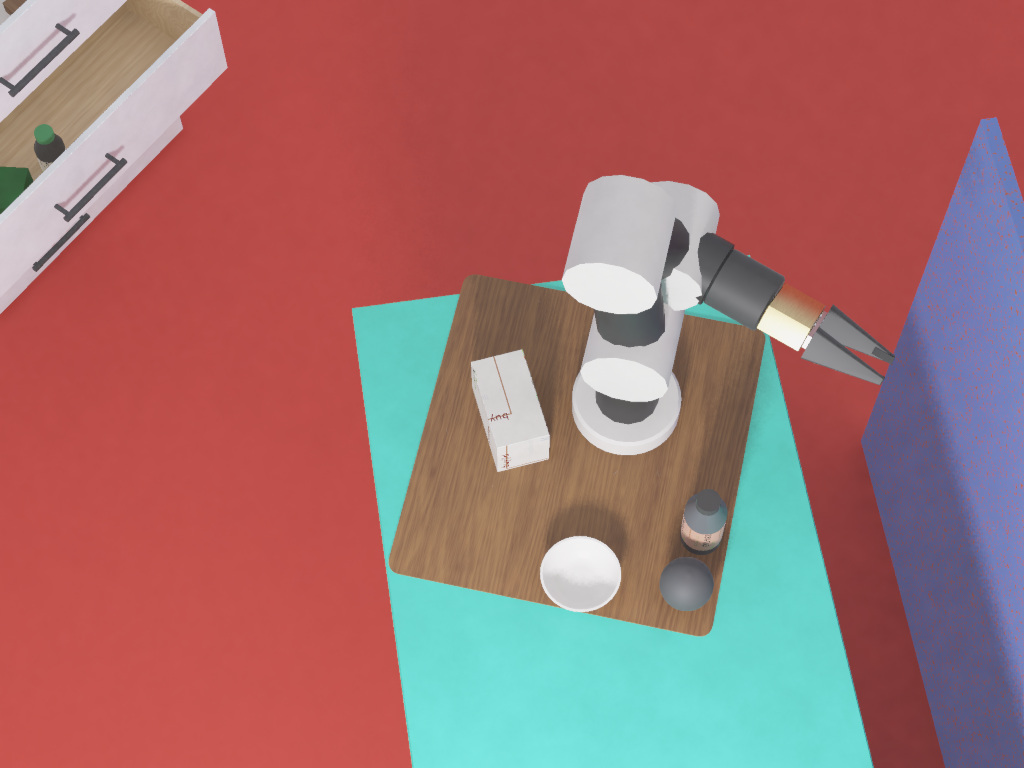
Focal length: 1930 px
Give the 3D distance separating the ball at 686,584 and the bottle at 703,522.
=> That's roughly 0.08 m.
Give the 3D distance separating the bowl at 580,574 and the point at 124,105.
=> That's roughly 1.15 m.
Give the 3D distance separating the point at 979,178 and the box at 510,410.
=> That's roughly 0.67 m.
